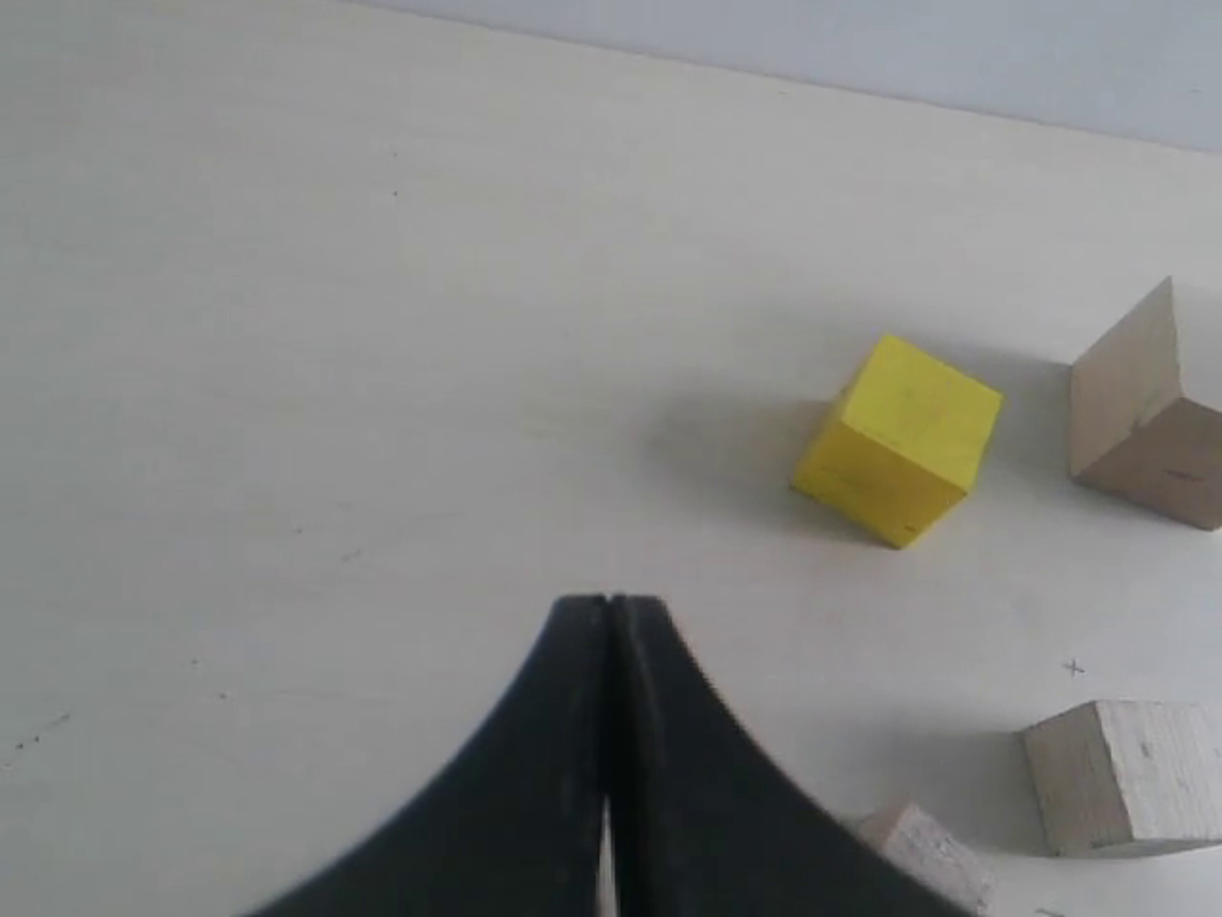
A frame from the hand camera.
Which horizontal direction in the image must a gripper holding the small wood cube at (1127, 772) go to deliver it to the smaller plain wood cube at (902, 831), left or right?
Left.

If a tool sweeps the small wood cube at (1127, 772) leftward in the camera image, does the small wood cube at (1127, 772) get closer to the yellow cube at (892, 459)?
Yes.

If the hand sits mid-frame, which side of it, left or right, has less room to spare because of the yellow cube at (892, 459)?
Right.

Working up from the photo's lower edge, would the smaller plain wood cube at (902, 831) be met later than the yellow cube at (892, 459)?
No.

